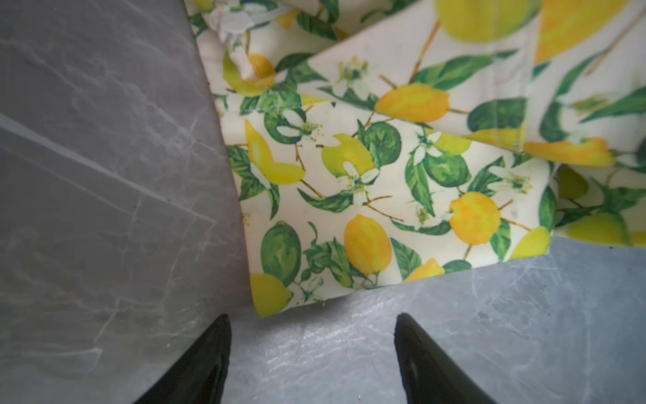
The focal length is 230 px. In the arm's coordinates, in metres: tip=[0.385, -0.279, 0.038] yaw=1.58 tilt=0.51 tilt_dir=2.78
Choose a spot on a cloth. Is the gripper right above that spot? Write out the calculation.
Cloth: at (461, 111)
Going straight down, the gripper lands at: (309, 306)
Gap right in the image: about 0.045 m
Gap up in the image: about 0.079 m
Image right, in the arm's axes = (cos(yaw), sin(yaw)) = (cos(1.58), sin(1.58)) = (-0.009, 1.000)
Image up, in the arm's axes = (-sin(yaw), cos(yaw)) = (-1.000, -0.009)
Move = gap right * image right + gap up * image up = 0.045 * (-0.009, 1.000) + 0.079 * (-1.000, -0.009) = (-0.079, 0.044) m
New position = tip + move = (0.385, -0.279) + (-0.079, 0.044) = (0.306, -0.235) m
Length of the move = sqrt((-0.079)^2 + 0.044^2) = 0.090 m
Lined up (within 0.02 m)? 0.090 >= 0.02, so no
